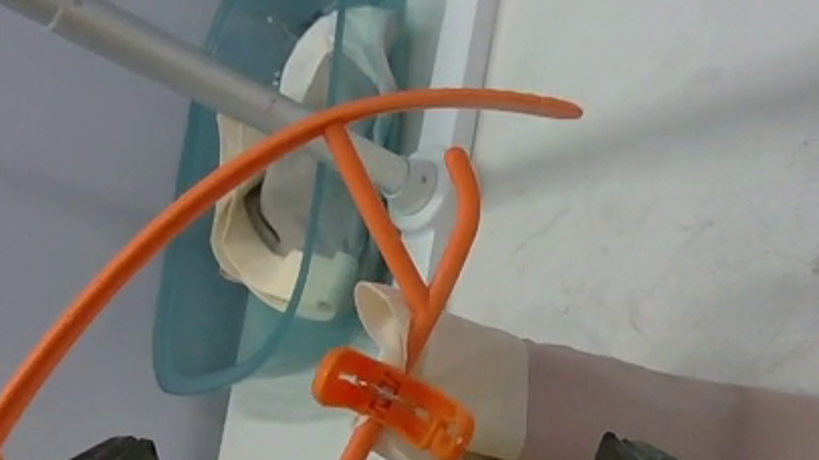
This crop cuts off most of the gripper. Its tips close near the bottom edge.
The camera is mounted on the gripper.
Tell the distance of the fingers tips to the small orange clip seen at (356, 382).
6.3 cm
